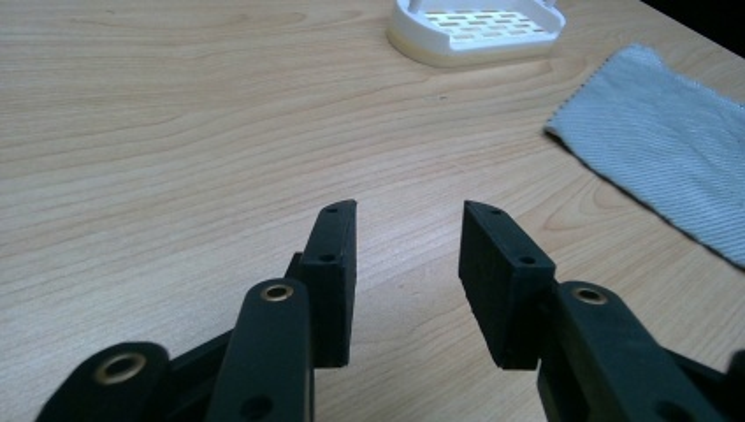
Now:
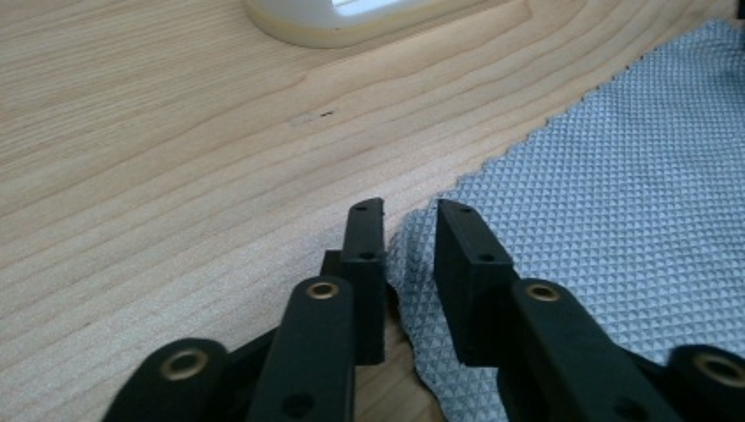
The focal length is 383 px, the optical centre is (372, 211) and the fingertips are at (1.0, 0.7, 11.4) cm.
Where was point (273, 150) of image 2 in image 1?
[418, 109]
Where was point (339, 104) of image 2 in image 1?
[449, 94]
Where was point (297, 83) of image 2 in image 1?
[424, 81]
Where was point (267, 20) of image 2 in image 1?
[406, 45]
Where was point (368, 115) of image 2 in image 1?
[465, 102]
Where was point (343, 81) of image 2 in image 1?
[449, 84]
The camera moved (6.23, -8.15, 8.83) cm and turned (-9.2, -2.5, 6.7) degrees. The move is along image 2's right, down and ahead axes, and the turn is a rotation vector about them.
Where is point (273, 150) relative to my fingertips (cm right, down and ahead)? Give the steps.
Match in image 1: (418, 109)
Lens distortion: small
With the camera's turn undone = (418, 109) rotated by (9.2, 2.5, -6.7) degrees = (422, 33)
Disparity in x = 422 - 273 = 149 px
Pixels from centre = 422 - 372 = 50 px
Depth = (focal length * move right - pixels from centre * move ahead) / disparity = (383 * 6.23 - 50 * 8.83) / 149 = (2386.09 - 441.5) / 149 = 1944.59 / 149 = 13.1 cm
Right of the camera = (x - centre x) * depth / focal length = (273 - 372) * 13.1 / 383 = -3.4 cm
Down from the camera = (y - centre y) * depth / focal length = (150 - 211) * 13.1 / 383 = -2.1 cm
Offset = (right, down, depth) - fingertips = (-3.4, -2.1, 13.1) - (1.0, 0.7, 11.4) = (-4.4, -2.8, 1.7) cm
Between the fingers? no
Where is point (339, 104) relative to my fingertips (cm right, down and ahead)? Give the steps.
Match in image 1: (449, 94)
Lens distortion: small
With the camera's turn undone = (449, 94) rotated by (9.2, 2.5, -6.7) degrees = (453, 11)
Disparity in x = 453 - 339 = 114 px
Pixels from centre = 453 - 372 = 81 px
Depth = (focal length * move right - pixels from centre * move ahead) / disparity = (383 * 6.23 - 81 * 8.83) / 114 = (2386.09 - 715.23) / 114 = 1670.86 / 114 = 14.7 cm
Right of the camera = (x - centre x) * depth / focal length = (339 - 372) * 14.7 / 383 = -1.3 cm
Down from the camera = (y - centre y) * depth / focal length = (104 - 211) * 14.7 / 383 = -4.1 cm
Offset = (right, down, depth) - fingertips = (-1.3, -4.1, 14.7) - (1.0, 0.7, 11.4) = (-2.3, -4.8, 3.3) cm
Between the fingers? no
